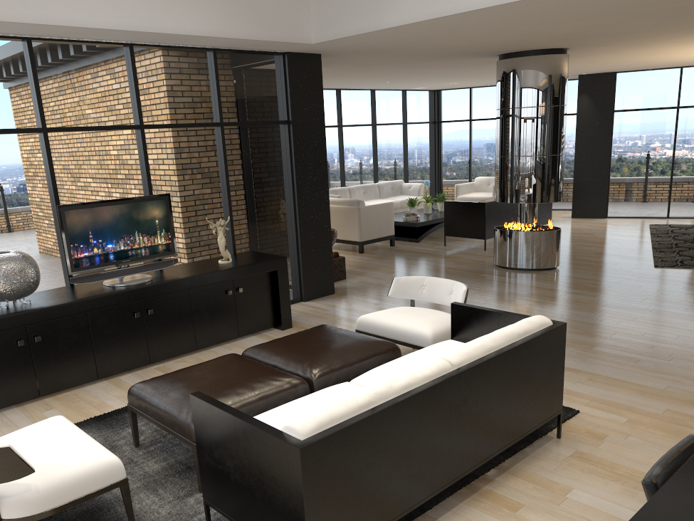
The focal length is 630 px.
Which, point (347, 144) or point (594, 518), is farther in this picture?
point (347, 144)

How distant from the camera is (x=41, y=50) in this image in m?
5.28

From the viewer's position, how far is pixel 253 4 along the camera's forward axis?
231 inches

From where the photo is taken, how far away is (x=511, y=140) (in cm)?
821

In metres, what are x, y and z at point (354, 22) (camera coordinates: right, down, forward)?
(0.06, -2.15, 5.93)

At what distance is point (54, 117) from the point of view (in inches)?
212

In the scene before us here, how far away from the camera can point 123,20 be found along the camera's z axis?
5066 mm

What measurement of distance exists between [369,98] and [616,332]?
29.2 ft

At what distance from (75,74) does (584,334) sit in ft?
16.4

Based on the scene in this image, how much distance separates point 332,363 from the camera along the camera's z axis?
13.2ft

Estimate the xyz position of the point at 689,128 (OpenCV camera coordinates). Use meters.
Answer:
(6.31, -2.42, 11.85)

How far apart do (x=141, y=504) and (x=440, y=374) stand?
1765 millimetres

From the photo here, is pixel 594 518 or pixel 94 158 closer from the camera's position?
pixel 594 518

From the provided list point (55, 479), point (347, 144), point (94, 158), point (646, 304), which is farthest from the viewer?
point (347, 144)

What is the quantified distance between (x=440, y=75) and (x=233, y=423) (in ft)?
30.3

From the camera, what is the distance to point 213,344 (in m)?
5.85

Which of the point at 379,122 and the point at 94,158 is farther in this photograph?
the point at 379,122

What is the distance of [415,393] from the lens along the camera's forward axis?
2.75 m

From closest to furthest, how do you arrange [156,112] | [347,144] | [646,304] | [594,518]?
1. [594,518]
2. [156,112]
3. [646,304]
4. [347,144]

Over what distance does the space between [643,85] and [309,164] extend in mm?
7966

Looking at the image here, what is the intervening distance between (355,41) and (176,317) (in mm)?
3192

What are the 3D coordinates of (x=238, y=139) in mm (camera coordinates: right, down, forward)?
(-1123, -1244, 6655)

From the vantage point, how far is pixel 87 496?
287cm
